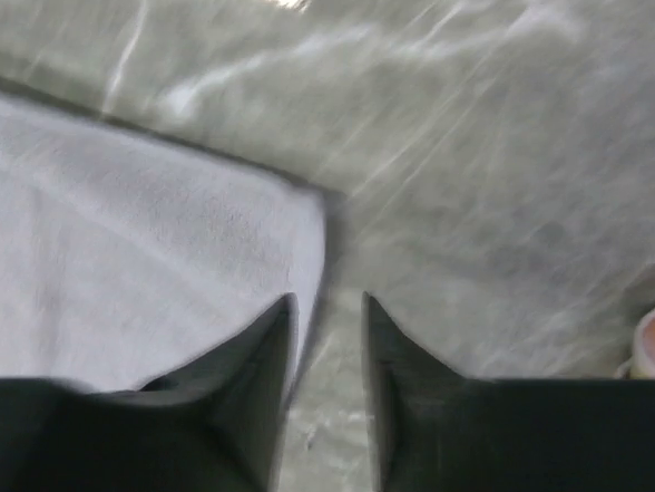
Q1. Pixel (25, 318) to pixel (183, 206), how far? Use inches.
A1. 4.9 inches

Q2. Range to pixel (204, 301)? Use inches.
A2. 8.6 inches

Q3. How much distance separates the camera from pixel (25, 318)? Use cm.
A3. 24.4 centimetres

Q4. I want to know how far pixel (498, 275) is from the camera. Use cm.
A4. 18.8 centimetres

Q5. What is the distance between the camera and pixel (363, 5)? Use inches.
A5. 6.1 inches

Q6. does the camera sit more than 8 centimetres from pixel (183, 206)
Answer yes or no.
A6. yes

